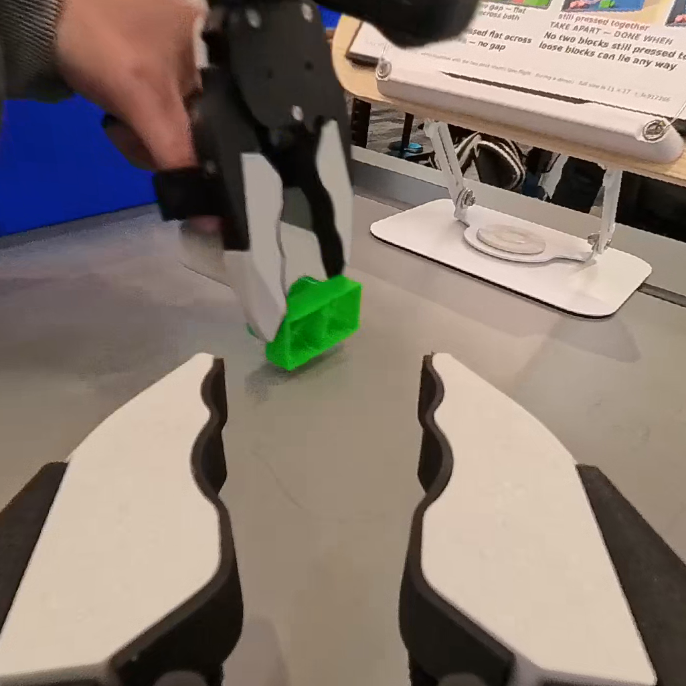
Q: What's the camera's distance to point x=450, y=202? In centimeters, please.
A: Roughly 61.3 cm from the viewpoint.
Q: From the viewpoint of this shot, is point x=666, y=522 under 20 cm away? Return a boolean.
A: False
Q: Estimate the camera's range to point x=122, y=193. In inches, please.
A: The camera is 19.3 in from point x=122, y=193.
